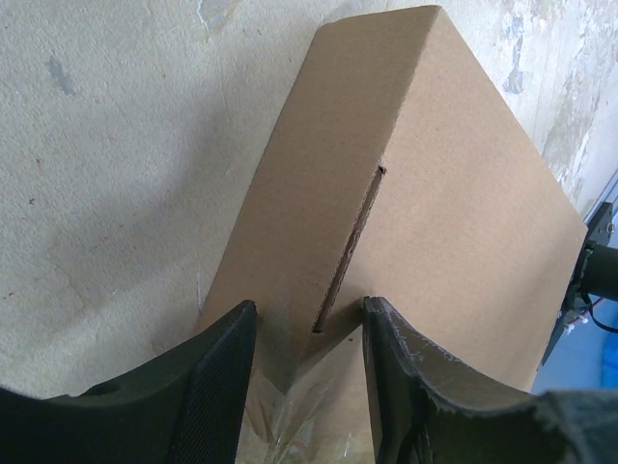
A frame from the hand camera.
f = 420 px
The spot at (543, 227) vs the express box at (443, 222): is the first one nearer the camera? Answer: no
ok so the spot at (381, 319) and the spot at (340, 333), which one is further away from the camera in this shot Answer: the spot at (340, 333)
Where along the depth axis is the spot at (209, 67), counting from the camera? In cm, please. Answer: 15.8 cm
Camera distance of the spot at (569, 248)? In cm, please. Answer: 29.5 cm
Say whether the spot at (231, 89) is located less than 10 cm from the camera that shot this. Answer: no
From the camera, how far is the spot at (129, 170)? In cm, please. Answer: 14.9 cm
